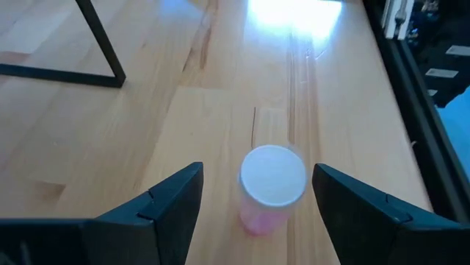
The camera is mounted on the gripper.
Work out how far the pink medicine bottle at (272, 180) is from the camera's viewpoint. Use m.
0.095 m.

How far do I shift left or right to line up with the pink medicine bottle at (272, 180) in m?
0.004 m right.

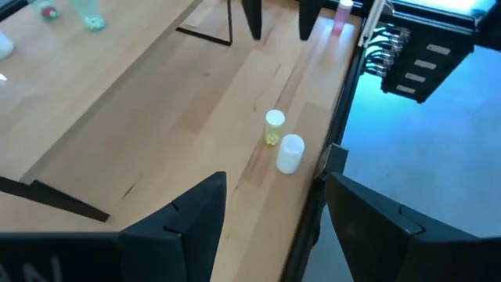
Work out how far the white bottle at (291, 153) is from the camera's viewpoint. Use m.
0.327 m.

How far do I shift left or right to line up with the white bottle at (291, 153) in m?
0.039 m right.

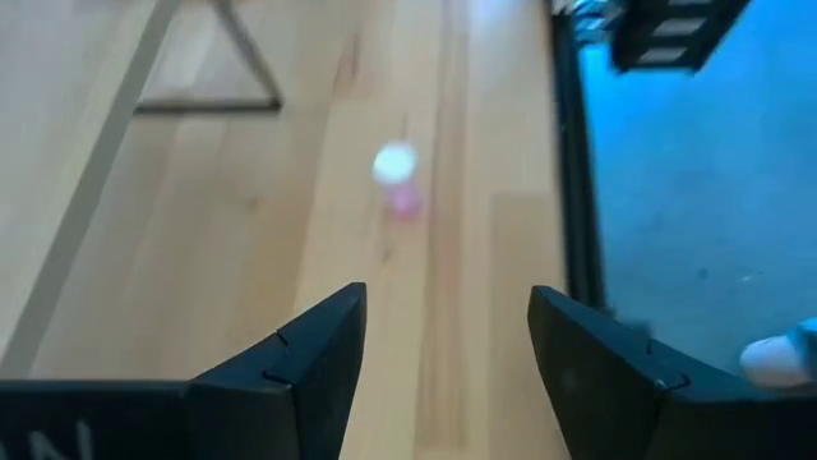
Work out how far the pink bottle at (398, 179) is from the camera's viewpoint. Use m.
0.264 m.

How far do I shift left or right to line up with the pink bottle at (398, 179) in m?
0.020 m left.

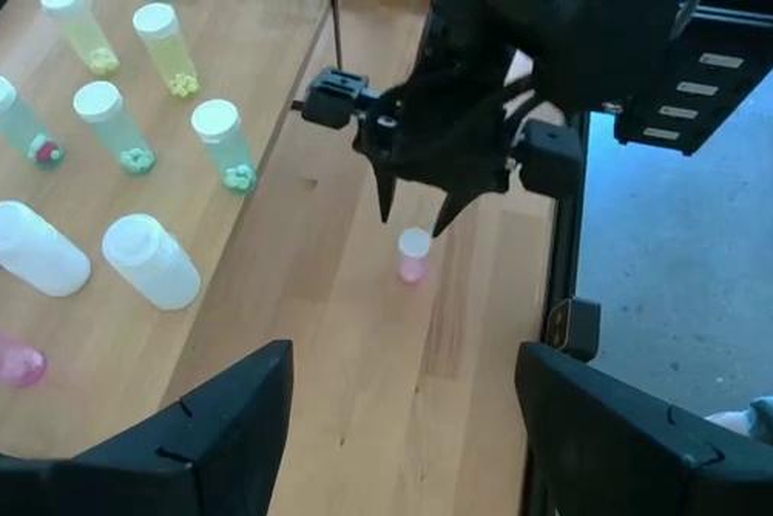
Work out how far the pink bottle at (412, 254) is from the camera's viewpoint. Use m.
0.410 m.

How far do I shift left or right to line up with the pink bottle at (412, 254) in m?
0.032 m right.

